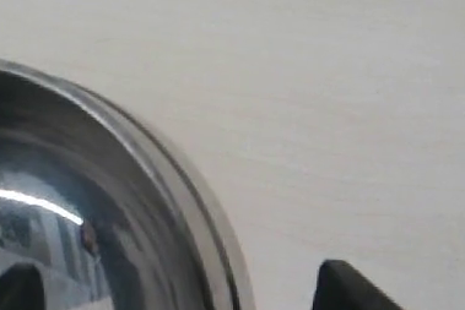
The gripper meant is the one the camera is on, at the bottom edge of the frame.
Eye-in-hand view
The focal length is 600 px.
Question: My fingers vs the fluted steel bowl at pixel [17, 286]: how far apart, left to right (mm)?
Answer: Roughly 27 millimeters left.

